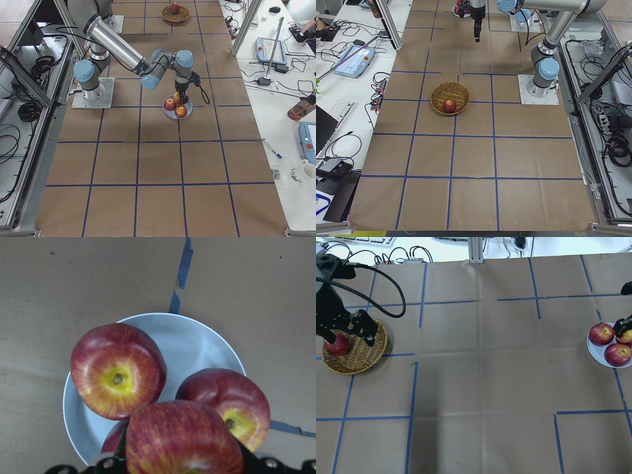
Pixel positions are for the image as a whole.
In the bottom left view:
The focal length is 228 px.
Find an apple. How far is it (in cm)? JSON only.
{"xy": [182, 437], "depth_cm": 10.6}
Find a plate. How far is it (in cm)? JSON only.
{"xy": [197, 338], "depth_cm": 22.8}
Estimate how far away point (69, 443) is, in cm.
24.3
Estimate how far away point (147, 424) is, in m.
0.115
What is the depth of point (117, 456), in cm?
11.1
